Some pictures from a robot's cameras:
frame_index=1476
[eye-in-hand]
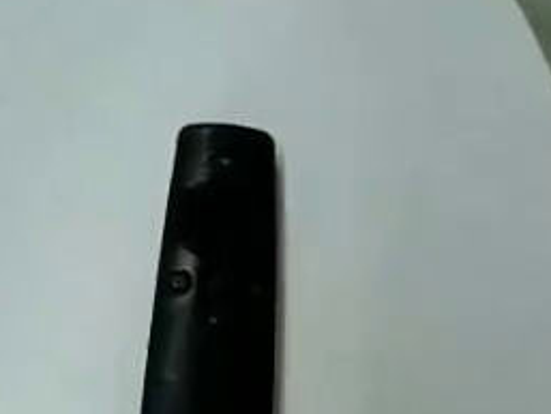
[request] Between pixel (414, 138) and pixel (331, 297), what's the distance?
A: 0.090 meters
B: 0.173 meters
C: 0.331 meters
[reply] A
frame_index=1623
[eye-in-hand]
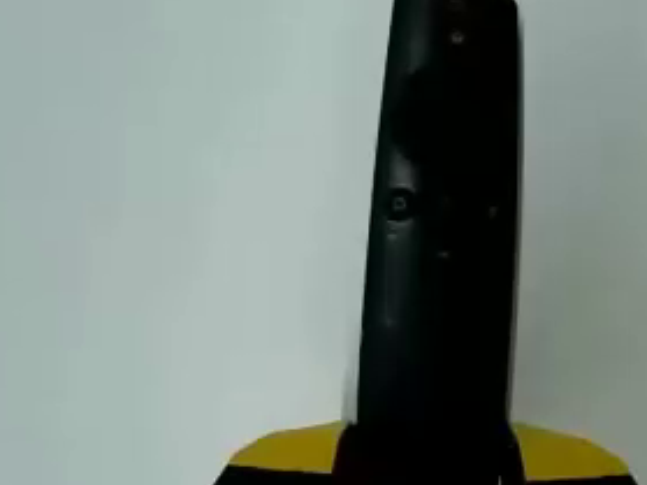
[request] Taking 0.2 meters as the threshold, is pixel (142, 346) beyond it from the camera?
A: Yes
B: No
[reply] B
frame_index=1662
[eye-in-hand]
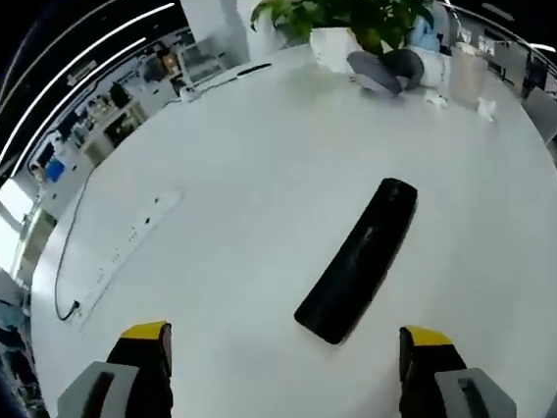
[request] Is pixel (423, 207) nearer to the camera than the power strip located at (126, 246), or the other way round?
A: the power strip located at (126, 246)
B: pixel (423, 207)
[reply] B
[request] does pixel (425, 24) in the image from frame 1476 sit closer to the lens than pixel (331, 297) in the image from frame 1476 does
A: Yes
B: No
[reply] B
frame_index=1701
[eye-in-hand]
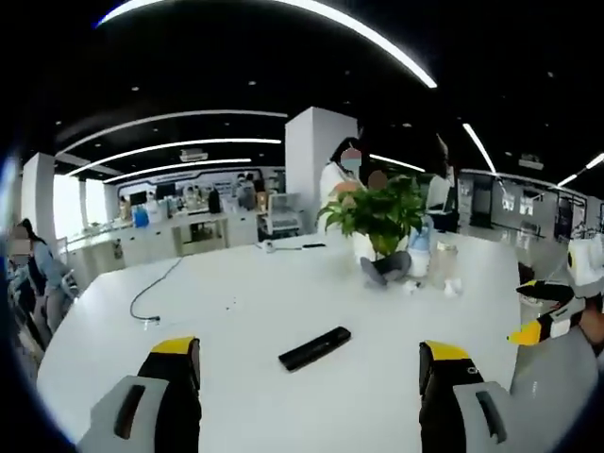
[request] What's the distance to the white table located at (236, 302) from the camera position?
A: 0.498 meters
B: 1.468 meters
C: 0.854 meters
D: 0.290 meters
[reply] A
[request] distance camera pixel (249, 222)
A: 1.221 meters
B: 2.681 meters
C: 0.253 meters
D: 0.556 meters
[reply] B
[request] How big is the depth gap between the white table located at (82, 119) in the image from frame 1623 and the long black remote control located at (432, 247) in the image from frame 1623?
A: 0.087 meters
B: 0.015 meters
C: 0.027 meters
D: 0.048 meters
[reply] D
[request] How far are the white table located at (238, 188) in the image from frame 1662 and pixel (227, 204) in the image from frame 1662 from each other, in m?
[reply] 0.023 meters
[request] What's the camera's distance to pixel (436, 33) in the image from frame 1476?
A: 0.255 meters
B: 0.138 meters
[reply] A
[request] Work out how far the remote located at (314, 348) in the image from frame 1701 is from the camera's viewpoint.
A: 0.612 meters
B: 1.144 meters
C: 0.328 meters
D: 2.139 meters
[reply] C
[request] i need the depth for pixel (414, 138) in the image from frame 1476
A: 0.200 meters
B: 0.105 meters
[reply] A
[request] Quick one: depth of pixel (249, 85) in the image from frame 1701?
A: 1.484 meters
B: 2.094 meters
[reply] B
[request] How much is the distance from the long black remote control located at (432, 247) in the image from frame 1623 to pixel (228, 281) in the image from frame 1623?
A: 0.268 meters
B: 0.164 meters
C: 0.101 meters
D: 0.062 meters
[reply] D
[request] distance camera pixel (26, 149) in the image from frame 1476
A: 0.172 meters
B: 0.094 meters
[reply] A
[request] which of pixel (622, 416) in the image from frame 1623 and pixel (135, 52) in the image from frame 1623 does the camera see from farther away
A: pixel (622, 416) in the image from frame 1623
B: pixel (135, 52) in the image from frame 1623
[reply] B
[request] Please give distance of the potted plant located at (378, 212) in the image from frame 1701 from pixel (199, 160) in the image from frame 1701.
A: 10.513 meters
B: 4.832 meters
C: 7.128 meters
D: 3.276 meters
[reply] B
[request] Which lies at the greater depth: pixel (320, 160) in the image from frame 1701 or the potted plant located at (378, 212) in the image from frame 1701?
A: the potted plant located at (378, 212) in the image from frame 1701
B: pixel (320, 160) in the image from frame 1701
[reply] B
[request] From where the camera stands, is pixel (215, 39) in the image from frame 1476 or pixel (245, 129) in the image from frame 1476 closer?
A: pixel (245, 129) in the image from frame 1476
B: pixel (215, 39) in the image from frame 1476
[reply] A
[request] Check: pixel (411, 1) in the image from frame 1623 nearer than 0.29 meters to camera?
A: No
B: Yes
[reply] B
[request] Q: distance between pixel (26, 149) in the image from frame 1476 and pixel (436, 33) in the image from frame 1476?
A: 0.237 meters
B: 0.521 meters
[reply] A
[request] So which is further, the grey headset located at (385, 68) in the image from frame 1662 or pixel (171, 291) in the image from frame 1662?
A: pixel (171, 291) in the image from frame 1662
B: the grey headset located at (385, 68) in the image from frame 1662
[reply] B
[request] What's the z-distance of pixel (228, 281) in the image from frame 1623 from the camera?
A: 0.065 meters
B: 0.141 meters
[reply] B
